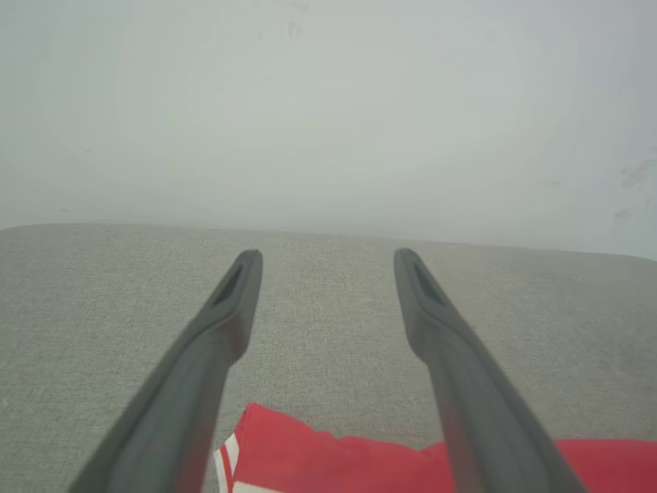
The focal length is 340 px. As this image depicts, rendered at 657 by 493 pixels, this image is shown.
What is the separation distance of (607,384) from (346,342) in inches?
9.57

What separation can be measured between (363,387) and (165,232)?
0.328 m

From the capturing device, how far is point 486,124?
0.578 m

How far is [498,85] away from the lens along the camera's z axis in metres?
0.545

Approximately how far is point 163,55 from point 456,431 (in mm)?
589

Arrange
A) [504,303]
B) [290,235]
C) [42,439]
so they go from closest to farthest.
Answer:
[42,439] → [504,303] → [290,235]

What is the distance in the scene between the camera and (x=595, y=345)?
1.107ft

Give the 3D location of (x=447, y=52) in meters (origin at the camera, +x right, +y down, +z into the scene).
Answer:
(0.189, -0.309, 0.511)

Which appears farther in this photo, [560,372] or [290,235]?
[290,235]

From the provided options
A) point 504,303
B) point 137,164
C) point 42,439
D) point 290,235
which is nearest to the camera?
point 42,439

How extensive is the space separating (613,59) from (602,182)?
24.2 cm

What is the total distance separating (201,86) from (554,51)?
579 mm

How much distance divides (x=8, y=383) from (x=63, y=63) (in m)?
0.466

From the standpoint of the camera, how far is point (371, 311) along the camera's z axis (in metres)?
0.343

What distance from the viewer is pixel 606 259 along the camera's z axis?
20.54 inches

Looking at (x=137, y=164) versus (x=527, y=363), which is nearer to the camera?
(x=527, y=363)

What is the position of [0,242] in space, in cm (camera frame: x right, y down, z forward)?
(-39.2, -0.5, 39.6)

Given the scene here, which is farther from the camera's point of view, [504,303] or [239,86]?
[239,86]

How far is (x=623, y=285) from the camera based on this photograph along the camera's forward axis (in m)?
0.454

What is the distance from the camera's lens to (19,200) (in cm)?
58.3

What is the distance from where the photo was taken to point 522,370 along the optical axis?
29.8 centimetres

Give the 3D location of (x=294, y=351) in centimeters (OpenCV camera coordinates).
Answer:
(-2.9, 8.9, 29.0)

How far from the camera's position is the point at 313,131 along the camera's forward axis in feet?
1.835
